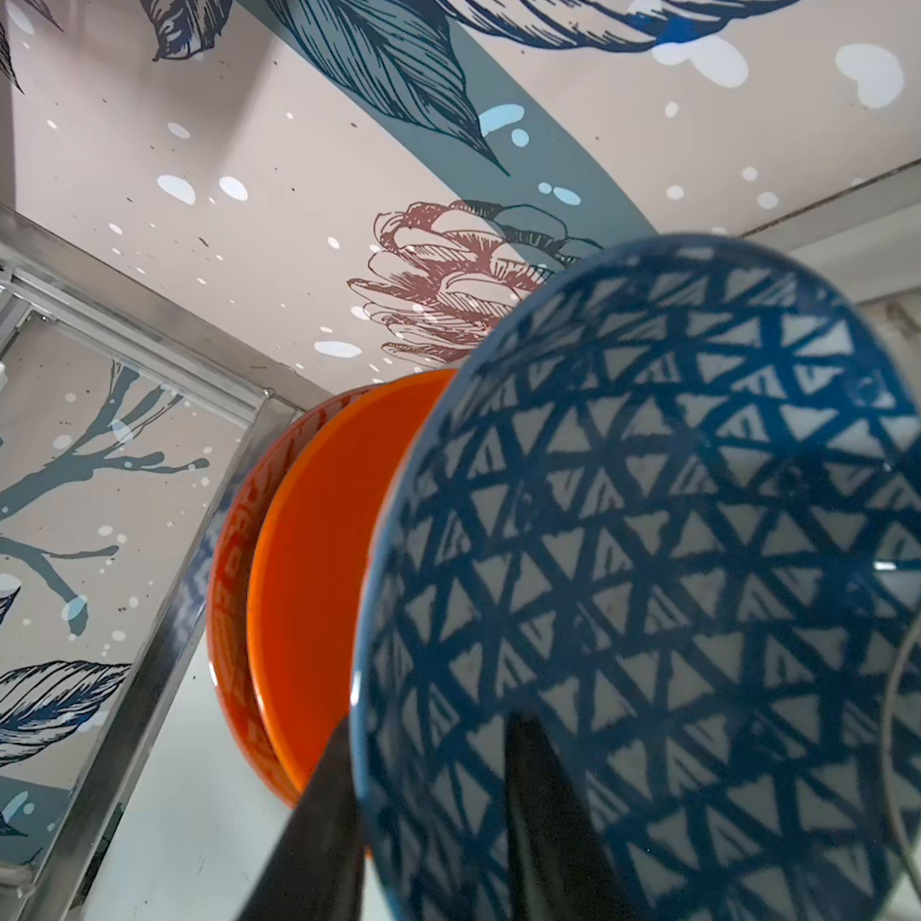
Input: Left or right of the gripper: the plain orange round bowl seen at (x=312, y=546)?
Output: left
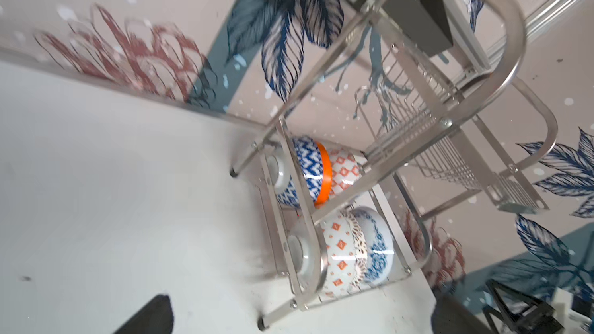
Input: Left or right of the gripper: the dish rack seen at (x=420, y=137)?
Output: right
